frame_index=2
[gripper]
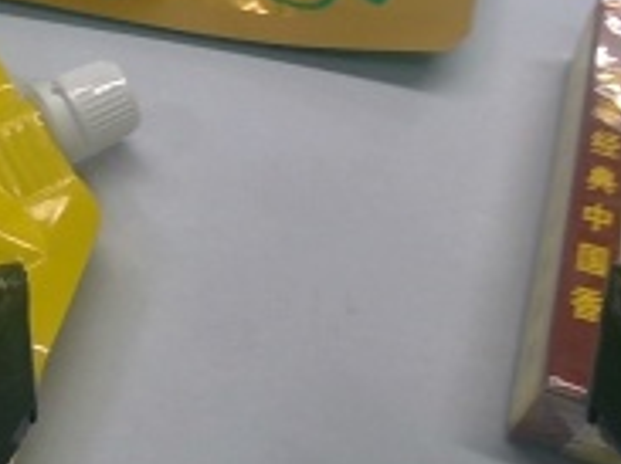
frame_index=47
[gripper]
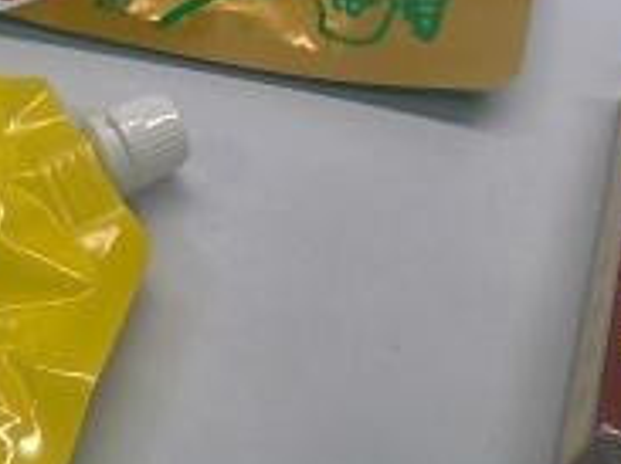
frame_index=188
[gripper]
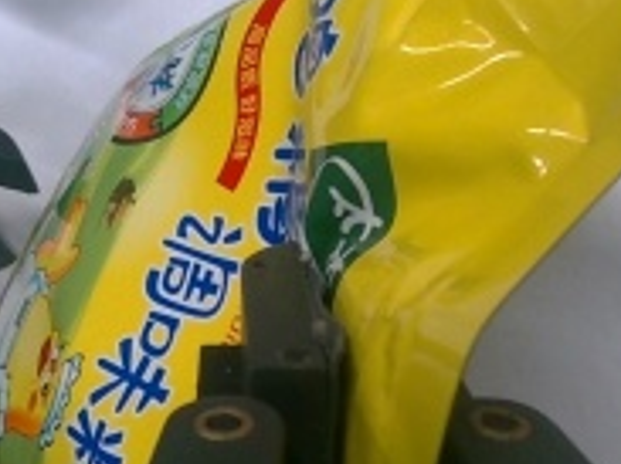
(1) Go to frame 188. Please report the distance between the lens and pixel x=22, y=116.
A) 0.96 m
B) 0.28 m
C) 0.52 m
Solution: B
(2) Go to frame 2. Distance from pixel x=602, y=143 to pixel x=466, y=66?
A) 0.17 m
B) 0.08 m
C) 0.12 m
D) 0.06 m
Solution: D
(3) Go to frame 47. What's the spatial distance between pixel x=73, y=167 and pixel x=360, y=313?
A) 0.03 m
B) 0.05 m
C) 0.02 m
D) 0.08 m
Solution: D
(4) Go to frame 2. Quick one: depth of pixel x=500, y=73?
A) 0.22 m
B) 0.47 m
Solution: A
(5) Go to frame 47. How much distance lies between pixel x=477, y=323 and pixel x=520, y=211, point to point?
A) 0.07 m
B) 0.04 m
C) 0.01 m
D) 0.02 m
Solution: B
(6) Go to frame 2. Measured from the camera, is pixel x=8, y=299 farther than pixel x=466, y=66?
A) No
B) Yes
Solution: A
